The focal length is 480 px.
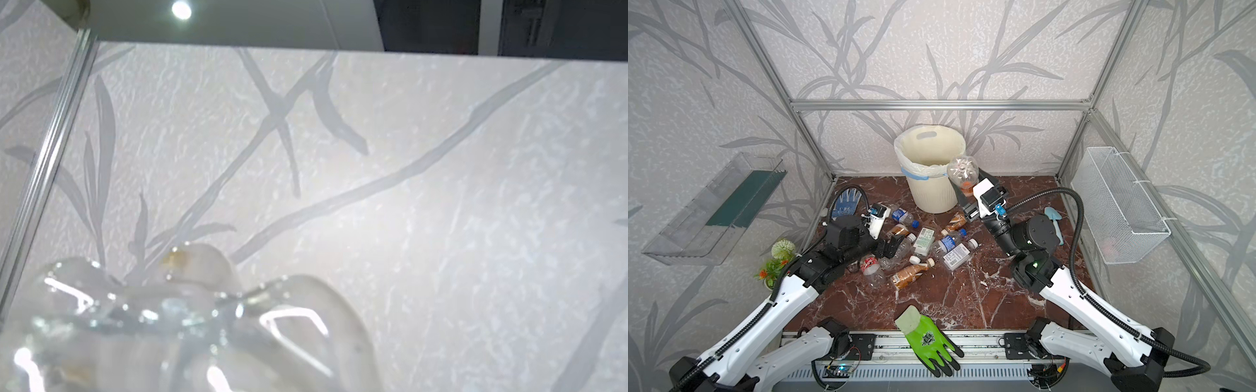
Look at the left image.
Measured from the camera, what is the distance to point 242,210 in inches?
27.98

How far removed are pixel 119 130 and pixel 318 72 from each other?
0.351 metres

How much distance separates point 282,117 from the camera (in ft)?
2.414

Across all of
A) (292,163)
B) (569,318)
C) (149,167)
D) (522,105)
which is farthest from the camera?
(149,167)

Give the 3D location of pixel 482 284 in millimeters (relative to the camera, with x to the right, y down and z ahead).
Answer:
(176, 96, 620)

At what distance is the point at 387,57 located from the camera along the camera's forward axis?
72.0 cm

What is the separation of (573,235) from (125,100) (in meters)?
0.662

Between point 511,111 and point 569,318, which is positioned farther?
point 511,111

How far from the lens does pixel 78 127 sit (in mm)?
829

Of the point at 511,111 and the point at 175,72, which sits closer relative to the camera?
the point at 511,111

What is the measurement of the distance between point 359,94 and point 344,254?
0.210 metres

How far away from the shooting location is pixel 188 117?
30.49 inches

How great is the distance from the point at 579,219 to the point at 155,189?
54.1cm

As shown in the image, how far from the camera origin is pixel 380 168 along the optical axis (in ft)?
2.237

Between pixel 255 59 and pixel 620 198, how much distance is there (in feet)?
1.545

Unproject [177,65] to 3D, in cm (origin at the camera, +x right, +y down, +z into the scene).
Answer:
(-23.5, -21.2, 80.8)

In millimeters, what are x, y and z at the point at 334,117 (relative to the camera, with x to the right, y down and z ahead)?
(18, -101, 716)

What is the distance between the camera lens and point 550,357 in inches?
23.13

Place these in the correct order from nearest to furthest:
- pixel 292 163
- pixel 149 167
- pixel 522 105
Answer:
1. pixel 522 105
2. pixel 292 163
3. pixel 149 167

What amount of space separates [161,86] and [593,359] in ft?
2.177

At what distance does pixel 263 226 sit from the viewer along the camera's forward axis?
27.44 inches

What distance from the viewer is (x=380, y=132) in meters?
0.694
